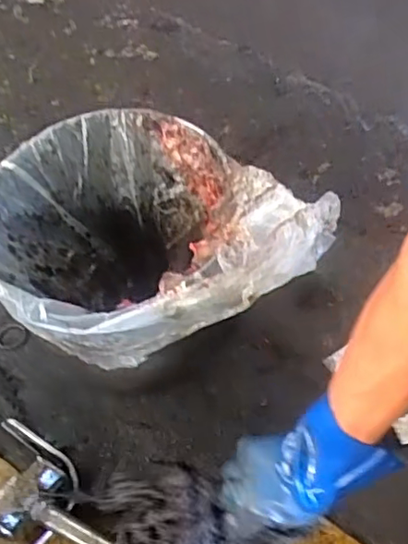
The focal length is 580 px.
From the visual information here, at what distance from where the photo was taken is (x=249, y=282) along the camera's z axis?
1.887 feet

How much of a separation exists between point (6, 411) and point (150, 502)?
0.260 meters

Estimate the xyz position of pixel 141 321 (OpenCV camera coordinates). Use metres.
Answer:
(-0.059, 0.052, 0.574)

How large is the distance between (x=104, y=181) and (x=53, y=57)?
52.3 cm

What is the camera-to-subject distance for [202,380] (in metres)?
0.732

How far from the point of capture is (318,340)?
743 mm

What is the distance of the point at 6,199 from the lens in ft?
2.348

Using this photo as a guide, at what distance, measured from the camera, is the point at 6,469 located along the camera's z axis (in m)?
0.680

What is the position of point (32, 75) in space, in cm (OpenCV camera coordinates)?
(-29.2, -32.6, 116.1)

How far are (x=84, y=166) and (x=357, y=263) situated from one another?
0.375 meters

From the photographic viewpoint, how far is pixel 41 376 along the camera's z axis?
0.763 meters

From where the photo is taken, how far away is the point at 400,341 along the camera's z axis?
1.260 feet

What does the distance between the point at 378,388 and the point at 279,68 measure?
32.52 inches

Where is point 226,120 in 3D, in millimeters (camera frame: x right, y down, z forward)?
(44, -237, 1036)

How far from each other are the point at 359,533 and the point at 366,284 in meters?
0.338

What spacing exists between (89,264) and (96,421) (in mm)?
214

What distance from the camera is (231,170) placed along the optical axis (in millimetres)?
682

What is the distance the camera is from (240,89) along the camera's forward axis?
1101mm
